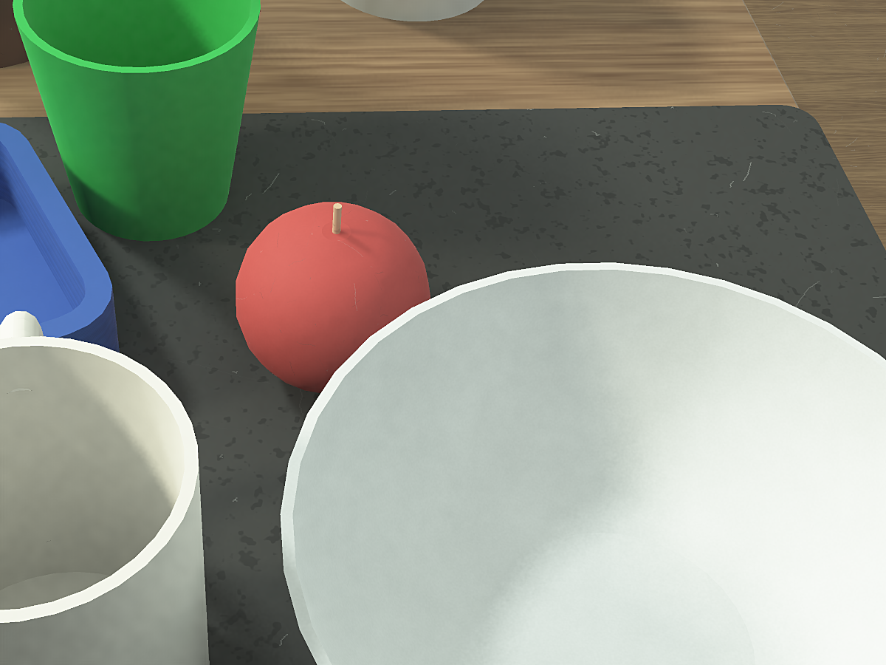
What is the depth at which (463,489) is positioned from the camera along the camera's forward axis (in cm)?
41.4

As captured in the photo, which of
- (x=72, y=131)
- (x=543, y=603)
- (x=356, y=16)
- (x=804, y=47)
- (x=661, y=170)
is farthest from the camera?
(x=804, y=47)

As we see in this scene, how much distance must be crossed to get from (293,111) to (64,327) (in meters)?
0.168

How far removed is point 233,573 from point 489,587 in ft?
0.243

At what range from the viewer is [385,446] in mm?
396

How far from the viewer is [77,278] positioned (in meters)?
0.444

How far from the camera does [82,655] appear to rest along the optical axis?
11.57 inches

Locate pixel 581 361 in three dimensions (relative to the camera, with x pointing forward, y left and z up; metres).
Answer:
(0.427, -0.042, -0.009)

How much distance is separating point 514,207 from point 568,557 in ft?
0.527

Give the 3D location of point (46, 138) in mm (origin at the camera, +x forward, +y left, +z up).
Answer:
(530, 150, 73)

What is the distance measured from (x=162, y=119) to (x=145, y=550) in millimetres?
196

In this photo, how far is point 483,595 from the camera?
401mm

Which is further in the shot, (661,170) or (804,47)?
(804,47)

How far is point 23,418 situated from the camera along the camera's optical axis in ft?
1.133

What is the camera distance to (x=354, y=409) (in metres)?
0.384

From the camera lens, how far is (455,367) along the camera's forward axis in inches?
16.19

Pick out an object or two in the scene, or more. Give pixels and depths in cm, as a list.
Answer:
- cup [143,120]: 44.7 cm

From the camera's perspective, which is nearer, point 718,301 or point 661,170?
point 718,301
